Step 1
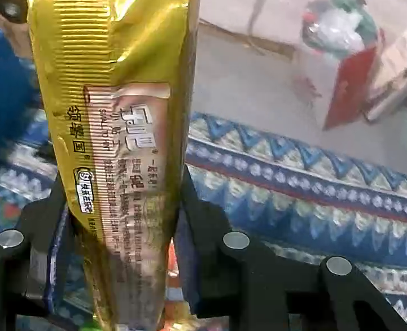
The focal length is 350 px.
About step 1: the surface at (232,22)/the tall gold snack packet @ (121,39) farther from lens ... The surface at (232,22).
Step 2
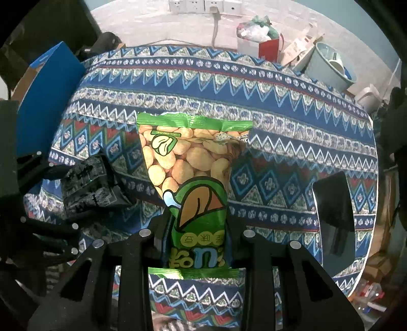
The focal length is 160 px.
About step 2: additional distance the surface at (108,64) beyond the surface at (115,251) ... 15.9cm.
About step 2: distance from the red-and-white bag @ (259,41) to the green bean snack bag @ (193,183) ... 59.9cm.
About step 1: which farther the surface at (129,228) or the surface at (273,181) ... The surface at (273,181).
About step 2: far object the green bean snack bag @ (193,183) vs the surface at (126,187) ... The surface at (126,187).
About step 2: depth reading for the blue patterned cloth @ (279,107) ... 19.7cm.
